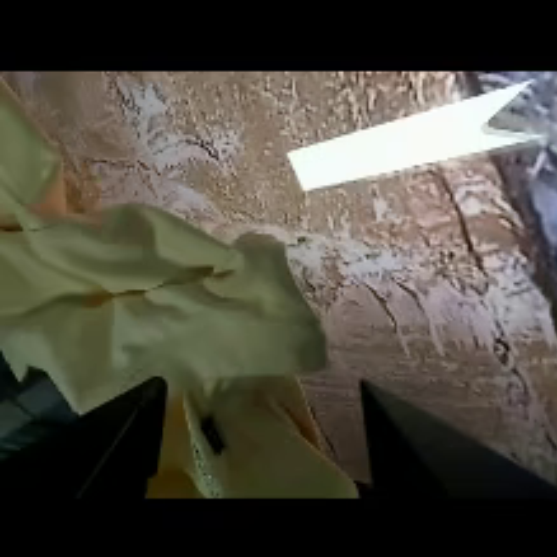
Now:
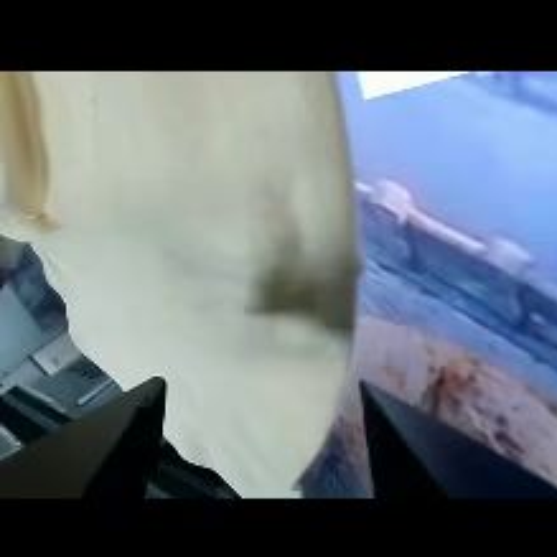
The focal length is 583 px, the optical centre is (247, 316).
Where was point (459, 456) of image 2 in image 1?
on the gripper
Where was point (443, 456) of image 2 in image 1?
on the gripper
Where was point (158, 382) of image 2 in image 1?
on the gripper
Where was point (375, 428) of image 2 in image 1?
on the gripper
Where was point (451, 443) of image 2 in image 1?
on the gripper
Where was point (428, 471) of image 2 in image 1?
on the gripper
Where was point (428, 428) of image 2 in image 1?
on the gripper
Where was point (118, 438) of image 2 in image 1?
on the gripper
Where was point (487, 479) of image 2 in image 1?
on the gripper
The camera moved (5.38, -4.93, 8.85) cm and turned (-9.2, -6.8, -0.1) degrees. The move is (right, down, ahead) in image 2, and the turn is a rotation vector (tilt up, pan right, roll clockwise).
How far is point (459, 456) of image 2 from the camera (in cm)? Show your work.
In image 1: it moves with the camera, so can't triangulate
Depth ≈ 13.9 cm
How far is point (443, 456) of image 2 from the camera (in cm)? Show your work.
In image 1: it moves with the camera, so can't triangulate
Depth ≈ 13.9 cm
